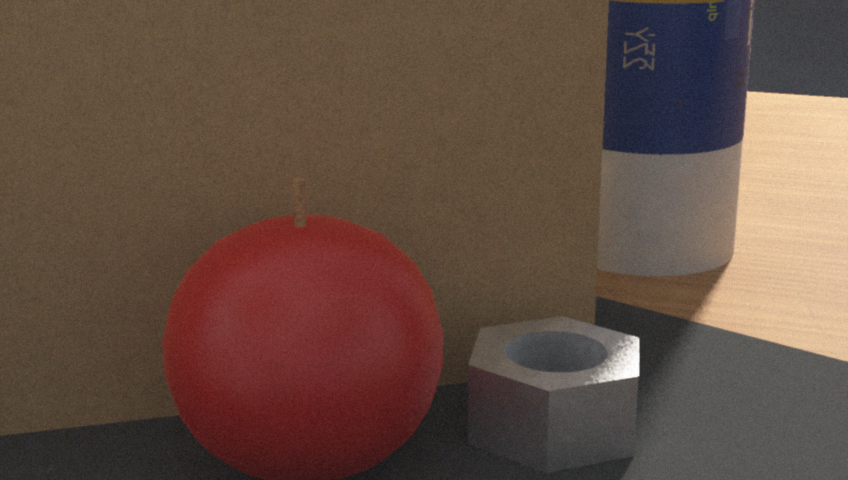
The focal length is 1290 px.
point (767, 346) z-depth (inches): 14
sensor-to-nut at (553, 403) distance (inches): 11
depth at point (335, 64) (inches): 12
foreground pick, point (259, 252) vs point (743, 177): point (259, 252)
